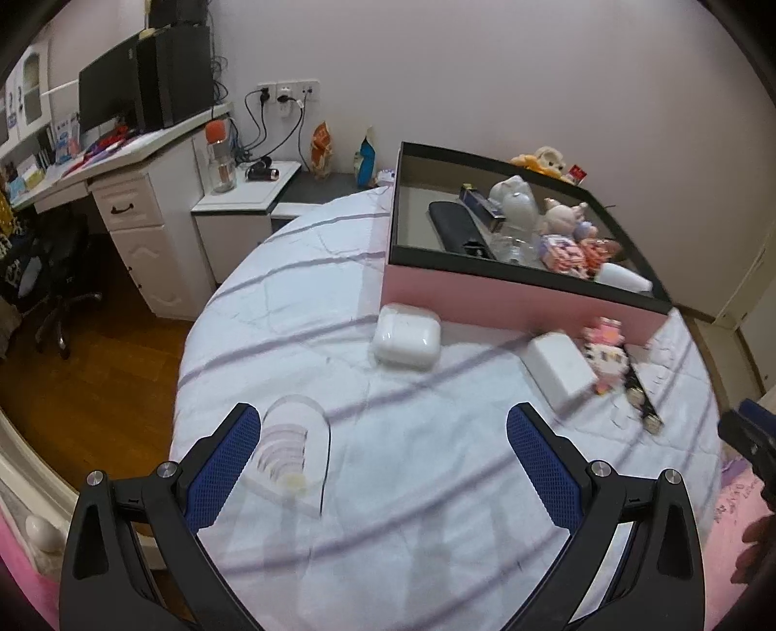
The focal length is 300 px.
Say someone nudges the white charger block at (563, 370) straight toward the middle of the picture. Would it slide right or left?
left

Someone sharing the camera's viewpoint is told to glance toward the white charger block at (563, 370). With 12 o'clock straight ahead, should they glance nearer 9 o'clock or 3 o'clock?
3 o'clock

